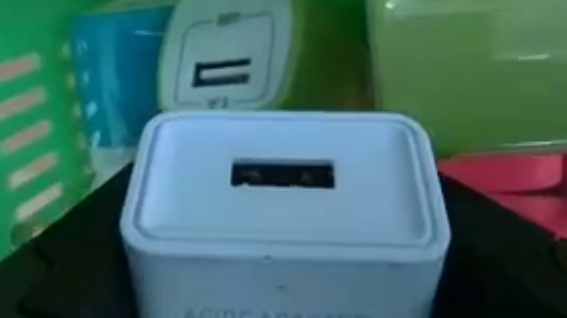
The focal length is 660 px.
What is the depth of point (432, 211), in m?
0.076
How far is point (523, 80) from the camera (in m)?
0.097
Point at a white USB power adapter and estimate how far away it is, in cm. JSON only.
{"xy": [288, 235], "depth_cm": 7.4}
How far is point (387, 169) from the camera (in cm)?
8.0
